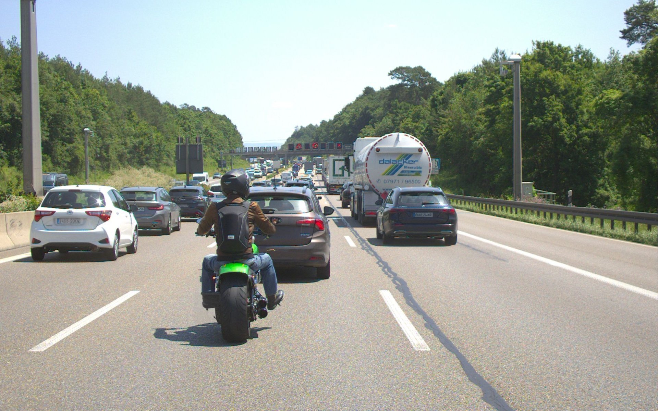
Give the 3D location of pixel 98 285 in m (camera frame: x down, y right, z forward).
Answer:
(1.24, -3.37, 17.34)

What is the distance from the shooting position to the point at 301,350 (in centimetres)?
1074

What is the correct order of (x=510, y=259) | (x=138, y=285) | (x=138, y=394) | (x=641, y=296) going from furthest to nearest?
(x=510, y=259), (x=138, y=285), (x=641, y=296), (x=138, y=394)

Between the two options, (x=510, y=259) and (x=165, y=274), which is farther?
(x=510, y=259)

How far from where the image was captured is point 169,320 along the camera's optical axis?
1315cm

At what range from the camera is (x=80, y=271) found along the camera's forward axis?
20.1 meters

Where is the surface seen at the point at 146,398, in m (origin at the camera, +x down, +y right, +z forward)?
(1.40, -1.28, 8.35)

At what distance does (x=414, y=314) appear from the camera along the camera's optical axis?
13746 mm

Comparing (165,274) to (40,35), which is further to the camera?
(40,35)

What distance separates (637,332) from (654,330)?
0.24 metres

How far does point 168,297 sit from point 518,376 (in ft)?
23.9

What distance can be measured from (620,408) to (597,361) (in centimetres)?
207

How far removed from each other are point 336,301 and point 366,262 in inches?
299

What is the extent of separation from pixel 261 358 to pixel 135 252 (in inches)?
614

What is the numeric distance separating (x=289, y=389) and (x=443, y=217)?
2023cm

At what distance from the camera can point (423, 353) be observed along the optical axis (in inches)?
418

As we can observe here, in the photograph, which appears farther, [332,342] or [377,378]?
[332,342]

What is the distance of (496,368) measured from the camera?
32.4 ft

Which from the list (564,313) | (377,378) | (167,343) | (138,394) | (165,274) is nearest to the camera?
(138,394)

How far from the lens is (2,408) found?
8.00m

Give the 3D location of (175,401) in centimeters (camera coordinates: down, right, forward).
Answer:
(140, -106, 829)

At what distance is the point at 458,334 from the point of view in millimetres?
11990

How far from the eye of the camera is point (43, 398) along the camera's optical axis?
27.2ft
